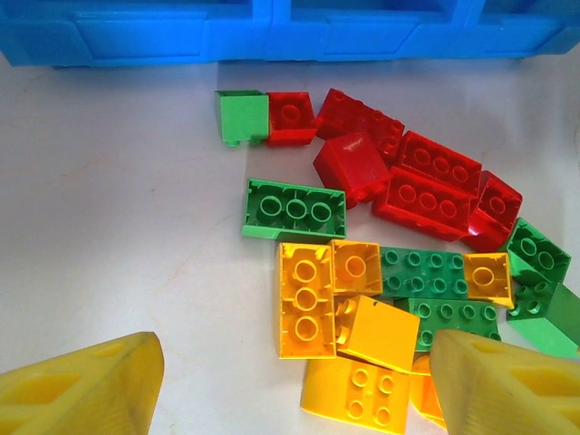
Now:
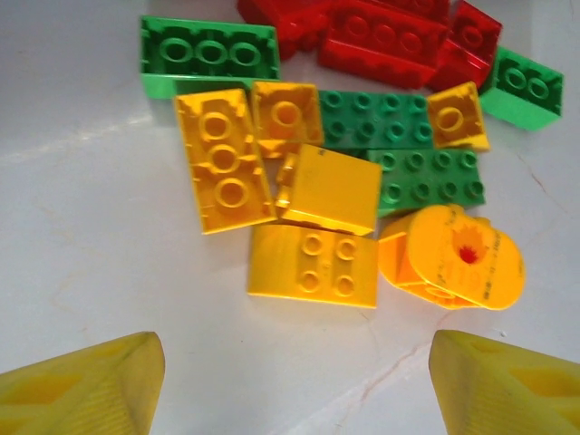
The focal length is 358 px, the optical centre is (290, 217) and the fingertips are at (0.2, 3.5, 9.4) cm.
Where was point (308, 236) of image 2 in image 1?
[358, 370]
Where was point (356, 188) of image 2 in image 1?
[399, 336]
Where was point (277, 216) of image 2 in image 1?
[336, 351]
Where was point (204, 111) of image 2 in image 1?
[297, 257]
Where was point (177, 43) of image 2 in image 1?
[271, 199]
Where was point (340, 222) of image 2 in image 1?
[383, 363]
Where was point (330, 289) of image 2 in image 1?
[371, 417]
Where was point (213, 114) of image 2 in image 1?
[305, 262]
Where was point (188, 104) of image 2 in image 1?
[287, 250]
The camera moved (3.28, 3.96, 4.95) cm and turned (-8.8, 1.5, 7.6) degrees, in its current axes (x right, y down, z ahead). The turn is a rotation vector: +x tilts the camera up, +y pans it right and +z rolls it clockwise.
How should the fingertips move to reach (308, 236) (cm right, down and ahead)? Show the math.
In image 1: (358, 370)
Lens distortion: small
With the camera's turn undone = (358, 370) rotated by (8.8, -1.5, -7.6) degrees = (360, 299)
Disparity in y = 299 - 236 = 63 px
Pixels from centre = 299 - 217 = 82 px
Depth = (focal length × move down - pixels from centre × move ahead) / disparity = (358 × 3.96 - 82 × 4.95) / 63 = (1417.68 - 405.9) / 63 = 1011.78 / 63 = 16.1 cm
Right of the camera = (x - centre x) × depth / focal length = (308 - 290) × 16.1 / 358 = 0.8 cm
Down from the camera = (y - centre y) × depth / focal length = (236 - 217) × 16.1 / 358 = 0.9 cm
Offset = (right, down, depth) - fingertips = (0.8, 0.9, 16.1) - (0.2, 3.5, 9.4) = (0.6, -2.6, 6.7) cm
Is that point where the fingertips would close? no
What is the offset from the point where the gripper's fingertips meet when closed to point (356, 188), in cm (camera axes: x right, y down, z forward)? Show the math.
In image 1: (399, 336)
Lens distortion: small
With the camera's turn undone = (399, 336) rotated by (8.8, -1.5, -7.6) degrees = (396, 263)
Disparity in y = 263 - 188 = 75 px
Pixels from centre = 263 - 217 = 46 px
Depth = (focal length × move down - pixels from centre × move ahead) / disparity = (358 × 3.96 - 46 × 4.95) / 75 = (1417.68 - 227.7) / 75 = 1189.98 / 75 = 15.9 cm
Right of the camera = (x - centre x) × depth / focal length = (356 - 290) × 15.9 / 358 = 2.9 cm
Down from the camera = (y - centre y) × depth / focal length = (188 - 217) × 15.9 / 358 = -1.3 cm
Offset = (right, down, depth) - fingertips = (2.9, -1.3, 15.9) - (0.2, 3.5, 9.4) = (2.7, -4.8, 6.5) cm
Is that point where the fingertips would close? no
